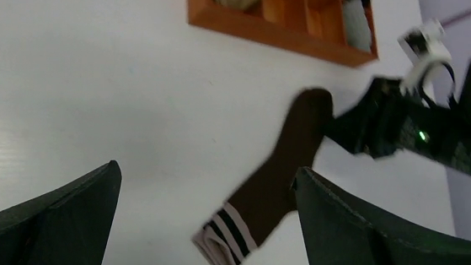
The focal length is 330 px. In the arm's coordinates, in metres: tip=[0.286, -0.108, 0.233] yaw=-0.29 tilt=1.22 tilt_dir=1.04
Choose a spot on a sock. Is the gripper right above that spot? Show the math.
Sock: pixel (241, 226)
Where the gripper would land: (96, 198)
Offset right in the image ≈ 0.177 m
Offset up in the image ≈ -0.026 m
Image right, in the arm's axes = (cos(yaw), sin(yaw)) = (cos(-0.29), sin(-0.29)) = (0.958, -0.286)
Image up, in the arm's axes = (-sin(yaw), cos(yaw)) = (0.286, 0.958)
Move = offset right · image right + offset up · image up = 0.177 · (0.958, -0.286) + (-0.026) · (0.286, 0.958) = (0.162, -0.076) m
New position = tip + move = (0.286, -0.108) + (0.162, -0.076) = (0.448, -0.184) m
Length of the move = √(0.162² + (-0.076)²) = 0.179 m
Lined up (within 0.02 m)? 0.179 ≥ 0.02, so no
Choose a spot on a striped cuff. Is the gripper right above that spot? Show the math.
Striped cuff: pixel (224, 240)
Where the gripper would land: (96, 198)
Offset right in the image ≈ 0.153 m
Offset up in the image ≈ -0.043 m
Image right, in the arm's axes = (cos(yaw), sin(yaw)) = (cos(-0.29), sin(-0.29)) = (0.958, -0.286)
Image up, in the arm's axes = (-sin(yaw), cos(yaw)) = (0.286, 0.958)
Move = offset right · image right + offset up · image up = 0.153 · (0.958, -0.286) + (-0.043) · (0.286, 0.958) = (0.134, -0.085) m
New position = tip + move = (0.286, -0.108) + (0.134, -0.085) = (0.420, -0.193) m
Length of the move = √(0.134² + (-0.085)²) = 0.159 m
Lined up (within 0.02 m)? 0.159 ≥ 0.02, so no
